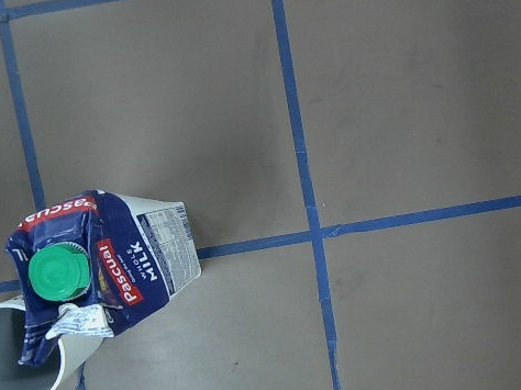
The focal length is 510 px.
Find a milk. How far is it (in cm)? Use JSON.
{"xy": [104, 263], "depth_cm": 30.3}
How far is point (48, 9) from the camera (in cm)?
44.8
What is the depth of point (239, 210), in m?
0.469
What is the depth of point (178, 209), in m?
0.452
